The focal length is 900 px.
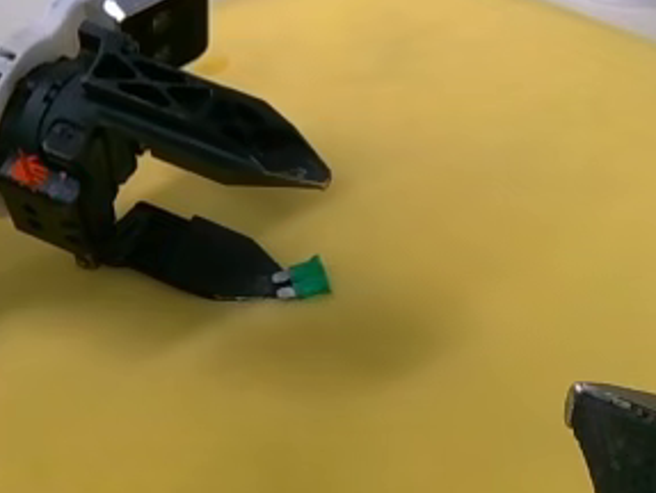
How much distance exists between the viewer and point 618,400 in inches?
3.91

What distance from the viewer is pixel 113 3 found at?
0.312m

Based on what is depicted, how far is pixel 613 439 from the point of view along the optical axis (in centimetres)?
9.9

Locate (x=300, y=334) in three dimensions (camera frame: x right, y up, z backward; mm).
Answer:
(-10, -30, -305)

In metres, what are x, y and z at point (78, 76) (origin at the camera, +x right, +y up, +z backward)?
(-0.079, 0.054, -0.285)

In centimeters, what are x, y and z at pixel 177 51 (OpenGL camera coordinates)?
(-5.8, 7.3, -34.4)

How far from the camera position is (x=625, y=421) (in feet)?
0.319

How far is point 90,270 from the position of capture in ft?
1.098

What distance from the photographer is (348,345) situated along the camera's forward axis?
0.300 meters

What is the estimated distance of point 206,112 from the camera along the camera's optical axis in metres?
0.281

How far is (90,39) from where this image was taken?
0.301 m

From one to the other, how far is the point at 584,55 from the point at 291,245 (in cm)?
20.1

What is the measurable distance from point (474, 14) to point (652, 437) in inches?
17.25

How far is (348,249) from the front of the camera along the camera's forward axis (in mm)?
342
